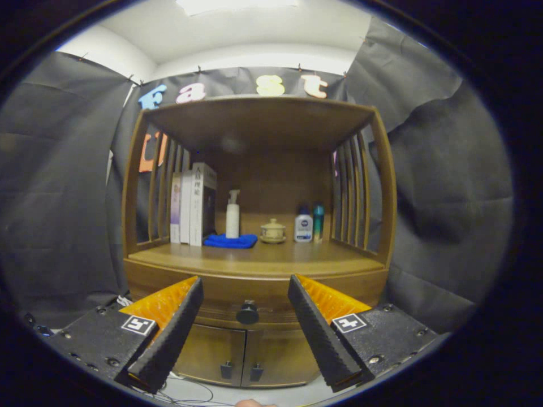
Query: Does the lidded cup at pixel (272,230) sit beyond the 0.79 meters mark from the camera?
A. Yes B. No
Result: B. No
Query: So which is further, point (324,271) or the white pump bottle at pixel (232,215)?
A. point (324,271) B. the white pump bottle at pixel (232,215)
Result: B. the white pump bottle at pixel (232,215)
